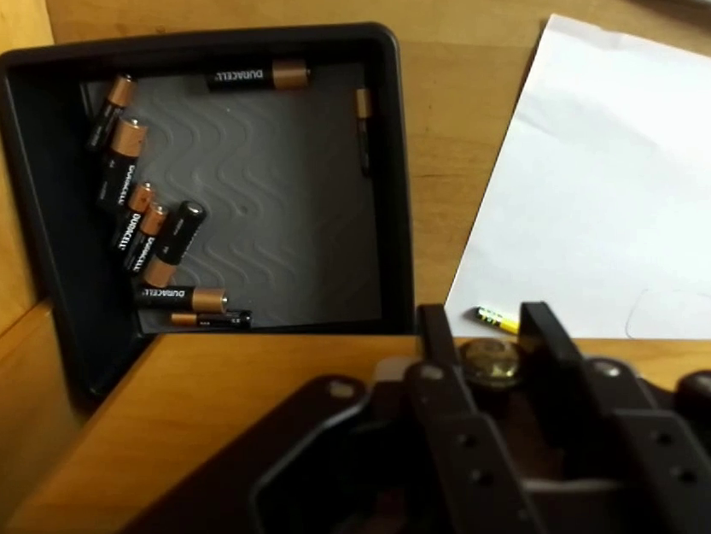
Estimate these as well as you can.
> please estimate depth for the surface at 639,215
322 mm
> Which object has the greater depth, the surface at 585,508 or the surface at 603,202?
The surface at 603,202
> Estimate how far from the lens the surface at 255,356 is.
186 mm
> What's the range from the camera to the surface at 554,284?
345 mm
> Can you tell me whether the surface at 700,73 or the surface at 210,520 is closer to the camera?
The surface at 210,520
